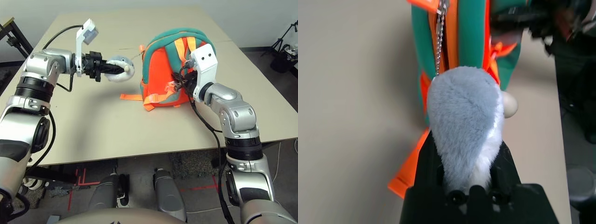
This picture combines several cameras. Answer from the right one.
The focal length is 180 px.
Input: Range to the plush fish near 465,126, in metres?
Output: It's 0.079 m away.
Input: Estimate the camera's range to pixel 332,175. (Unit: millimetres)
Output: Looks like 206 mm.
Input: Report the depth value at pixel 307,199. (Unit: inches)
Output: Around 7.5 in.
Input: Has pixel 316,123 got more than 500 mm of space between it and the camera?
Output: nope
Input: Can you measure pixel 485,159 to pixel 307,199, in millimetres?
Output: I get 209 mm.
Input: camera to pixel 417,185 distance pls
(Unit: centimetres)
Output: The depth is 7.2 cm.
